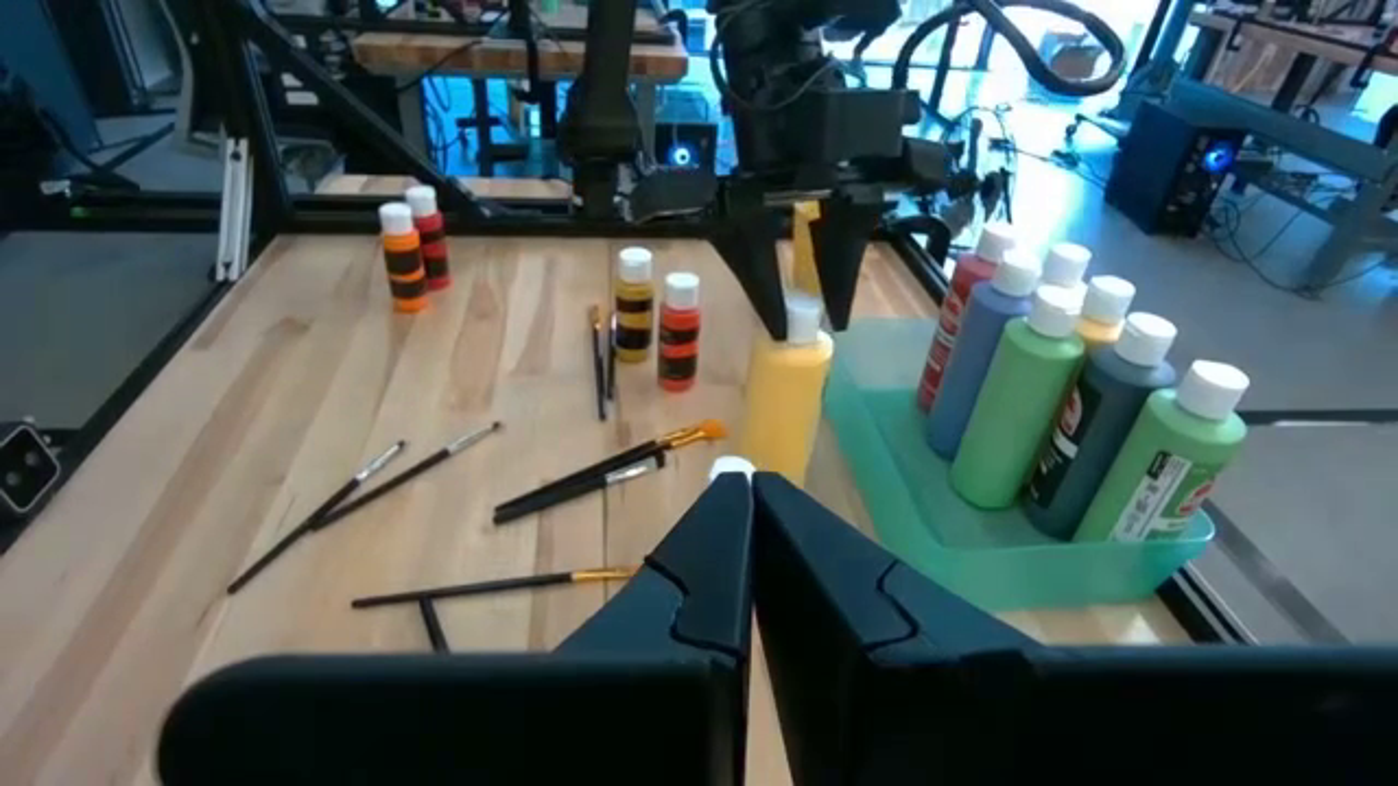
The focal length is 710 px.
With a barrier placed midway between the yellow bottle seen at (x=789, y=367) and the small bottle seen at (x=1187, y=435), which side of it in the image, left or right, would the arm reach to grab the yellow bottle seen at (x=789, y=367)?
Left.

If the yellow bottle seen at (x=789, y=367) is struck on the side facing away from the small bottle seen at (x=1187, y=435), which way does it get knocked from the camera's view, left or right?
Right.

